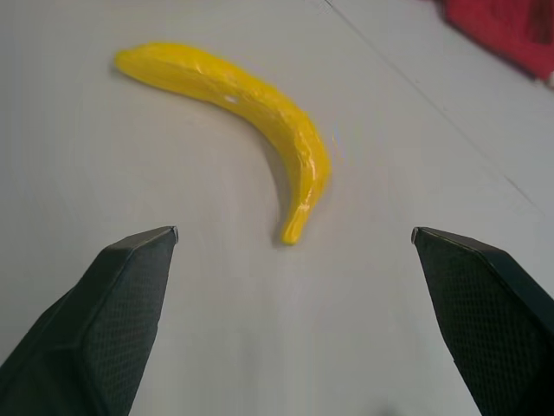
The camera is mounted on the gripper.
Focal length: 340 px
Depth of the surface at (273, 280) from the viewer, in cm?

around 20.1 centimeters

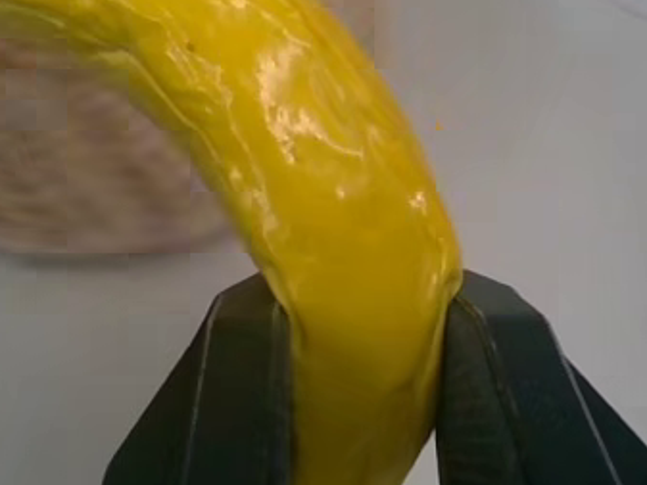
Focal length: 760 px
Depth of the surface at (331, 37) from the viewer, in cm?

around 8.5 centimeters

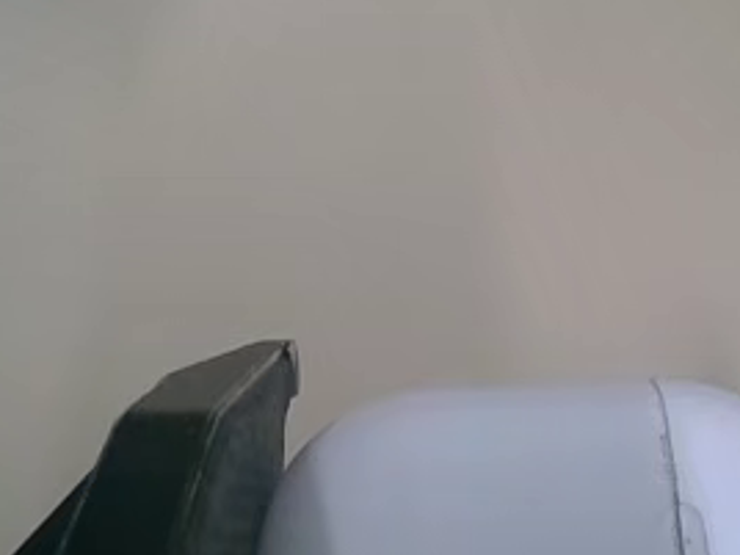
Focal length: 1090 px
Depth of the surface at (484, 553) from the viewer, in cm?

around 7.6 centimeters

